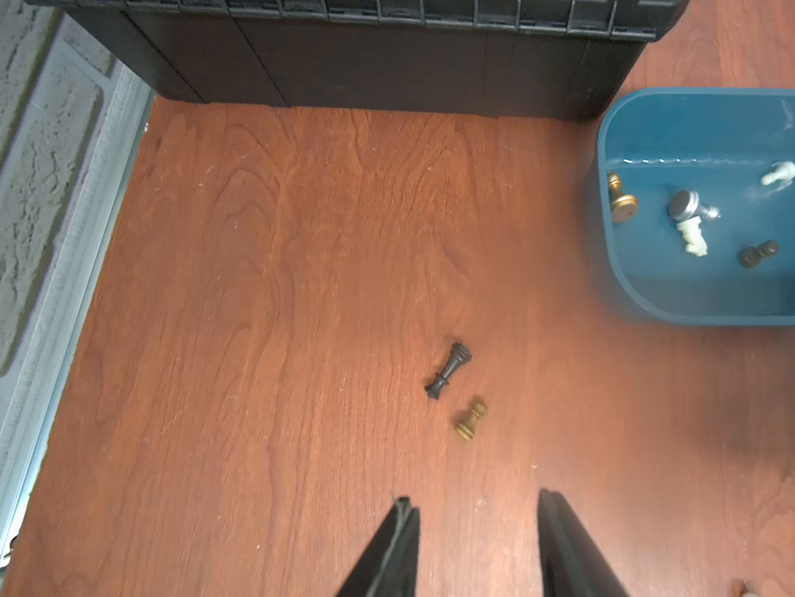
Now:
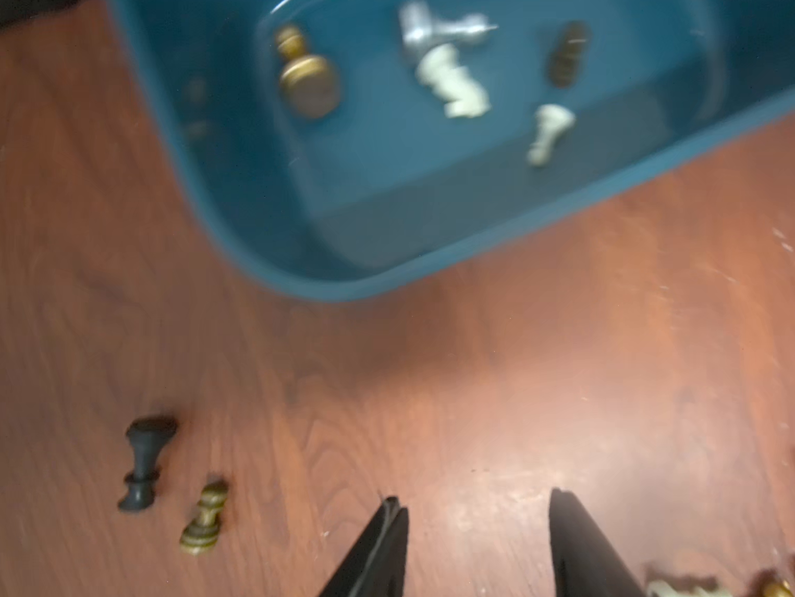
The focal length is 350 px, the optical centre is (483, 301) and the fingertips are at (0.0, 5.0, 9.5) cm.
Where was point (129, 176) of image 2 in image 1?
[493, 207]
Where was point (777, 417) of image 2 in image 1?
out of view
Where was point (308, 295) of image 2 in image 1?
[634, 298]
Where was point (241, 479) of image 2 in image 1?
[493, 407]
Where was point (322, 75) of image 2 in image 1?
[633, 206]
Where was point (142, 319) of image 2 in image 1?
[470, 286]
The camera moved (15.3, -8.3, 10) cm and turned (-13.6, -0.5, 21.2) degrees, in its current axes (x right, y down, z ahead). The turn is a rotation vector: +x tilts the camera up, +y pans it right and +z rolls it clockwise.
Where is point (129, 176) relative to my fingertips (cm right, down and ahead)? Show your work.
In image 1: (493, 207)
Lens distortion: small
Without the rotation = (493, 207) rotated by (13.6, 0.5, -21.2) degrees = (443, 115)
Shift in x = 443 - 129 = 314 px
Pixels from centre = 443 - 483 = -40 px
Depth = (focal length * move right - pixels from centre * move ahead) / shift = (350 * 15.3 - (-40) * 10) / 314 = (5355 - (-400)) / 314 = 5755 / 314 = 18.3 cm
Right of the camera ~ -18.6 cm
Down from the camera ~ -6.2 cm
From the fingertips = (right, down, depth) - fingertips = (-18.6, -6.2, 18.3) - (0.0, 5.0, 9.5) = (-18.6, -11.2, 8.8) cm
Between the fingers? no
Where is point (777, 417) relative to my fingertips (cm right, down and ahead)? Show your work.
In image 1: out of view, so can't triangulate
Depth by eye ~ 18.6 cm
Right of the camera ~ 15.7 cm
Down from the camera ~ 5.7 cm
From the fingertips = (right, down, depth) - fingertips = (15.7, 5.7, 18.6) - (0.0, 5.0, 9.5) = (15.7, 0.7, 9.1) cm
Between the fingers? no
